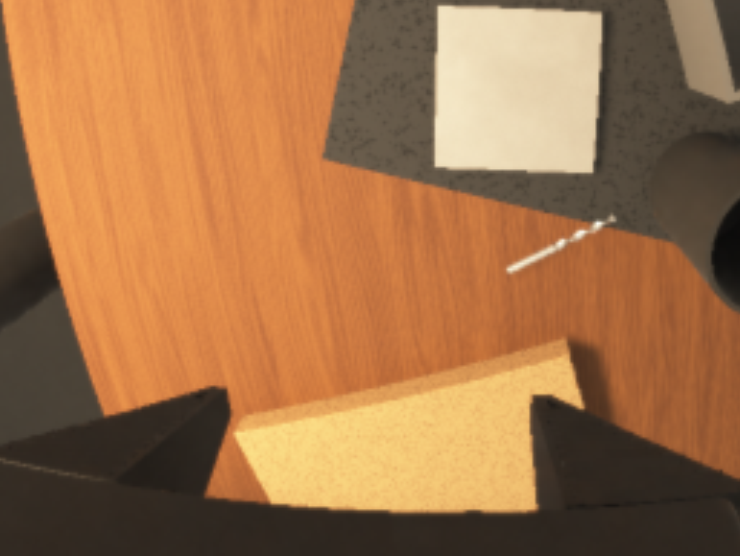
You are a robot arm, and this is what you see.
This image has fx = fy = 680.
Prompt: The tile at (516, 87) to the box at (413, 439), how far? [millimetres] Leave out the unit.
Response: 235

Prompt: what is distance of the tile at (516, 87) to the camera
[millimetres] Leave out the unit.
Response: 364

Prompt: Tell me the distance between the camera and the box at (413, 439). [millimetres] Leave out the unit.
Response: 445

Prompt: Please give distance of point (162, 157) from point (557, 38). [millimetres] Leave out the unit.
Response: 256

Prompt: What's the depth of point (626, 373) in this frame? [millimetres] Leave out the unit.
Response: 431

